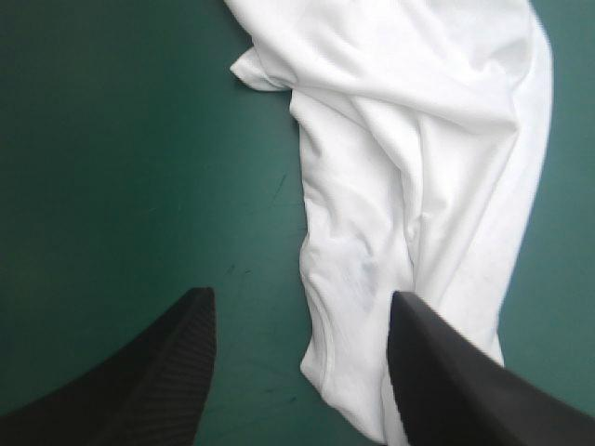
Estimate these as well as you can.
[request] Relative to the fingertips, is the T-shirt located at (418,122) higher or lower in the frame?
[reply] higher
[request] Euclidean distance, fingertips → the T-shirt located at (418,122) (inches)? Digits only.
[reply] 11.0
